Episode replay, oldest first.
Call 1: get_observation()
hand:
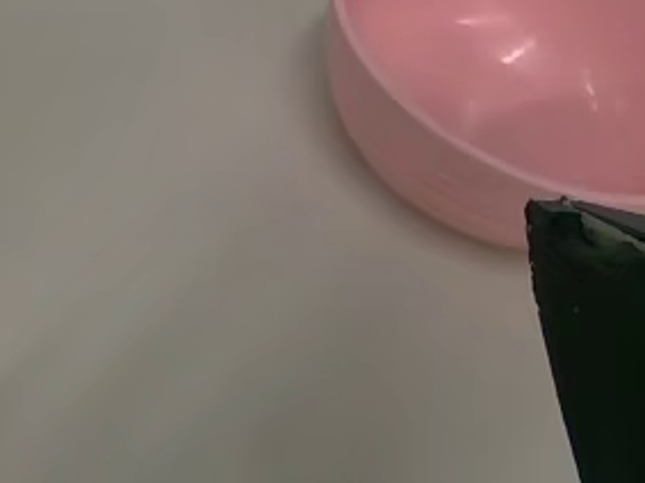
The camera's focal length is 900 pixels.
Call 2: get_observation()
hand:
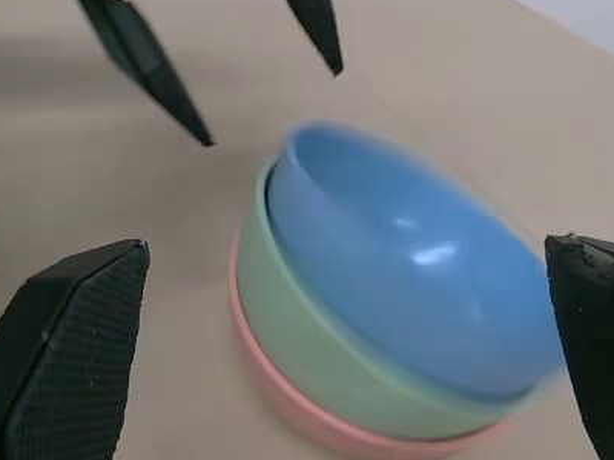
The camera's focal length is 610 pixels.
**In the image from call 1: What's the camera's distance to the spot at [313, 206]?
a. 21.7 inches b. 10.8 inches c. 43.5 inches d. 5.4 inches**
b. 10.8 inches

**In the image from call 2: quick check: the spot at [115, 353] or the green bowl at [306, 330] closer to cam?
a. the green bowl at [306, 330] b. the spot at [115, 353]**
b. the spot at [115, 353]

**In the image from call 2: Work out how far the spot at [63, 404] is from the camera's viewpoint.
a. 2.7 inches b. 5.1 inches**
a. 2.7 inches

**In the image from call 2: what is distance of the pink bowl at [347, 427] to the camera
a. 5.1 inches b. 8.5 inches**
b. 8.5 inches

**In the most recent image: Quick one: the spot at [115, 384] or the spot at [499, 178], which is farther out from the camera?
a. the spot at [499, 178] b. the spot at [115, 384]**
a. the spot at [499, 178]

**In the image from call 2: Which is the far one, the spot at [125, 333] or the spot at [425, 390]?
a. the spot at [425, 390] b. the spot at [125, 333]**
a. the spot at [425, 390]

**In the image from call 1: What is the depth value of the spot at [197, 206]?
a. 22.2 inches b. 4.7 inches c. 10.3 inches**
c. 10.3 inches

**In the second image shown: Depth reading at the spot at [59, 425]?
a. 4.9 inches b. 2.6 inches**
b. 2.6 inches

